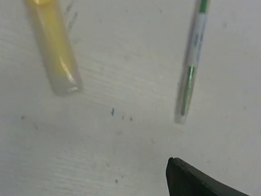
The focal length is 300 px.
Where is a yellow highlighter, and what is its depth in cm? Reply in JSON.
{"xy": [48, 18], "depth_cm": 24.2}
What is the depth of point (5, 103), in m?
0.249
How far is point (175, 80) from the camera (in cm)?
27.6
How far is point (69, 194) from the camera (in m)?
0.268
